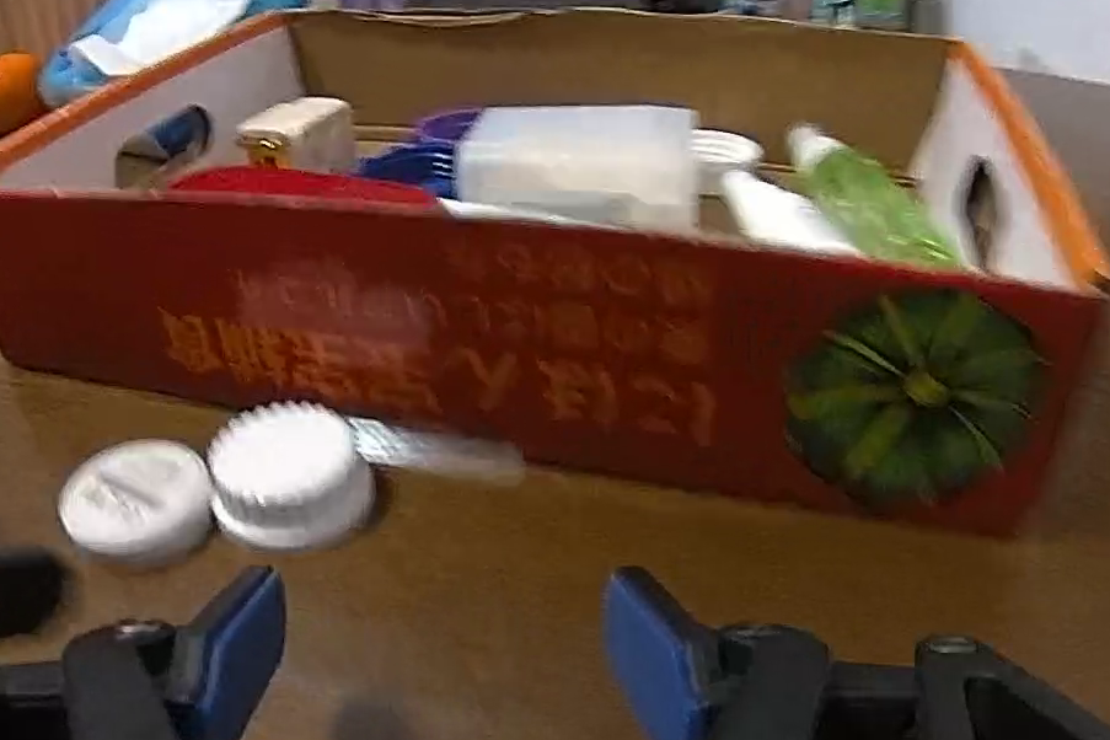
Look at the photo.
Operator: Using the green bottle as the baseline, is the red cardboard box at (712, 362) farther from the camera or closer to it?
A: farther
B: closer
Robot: B
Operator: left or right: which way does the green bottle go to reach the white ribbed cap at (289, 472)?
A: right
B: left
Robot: B
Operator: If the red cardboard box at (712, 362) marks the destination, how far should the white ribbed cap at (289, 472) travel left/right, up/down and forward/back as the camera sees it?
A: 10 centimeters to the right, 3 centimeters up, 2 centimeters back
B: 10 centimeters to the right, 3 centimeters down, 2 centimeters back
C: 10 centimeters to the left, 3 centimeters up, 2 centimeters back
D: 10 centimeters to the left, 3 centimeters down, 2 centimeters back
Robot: A
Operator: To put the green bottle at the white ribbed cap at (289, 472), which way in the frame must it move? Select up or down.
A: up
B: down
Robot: B
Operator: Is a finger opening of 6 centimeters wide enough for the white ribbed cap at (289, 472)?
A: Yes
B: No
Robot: A
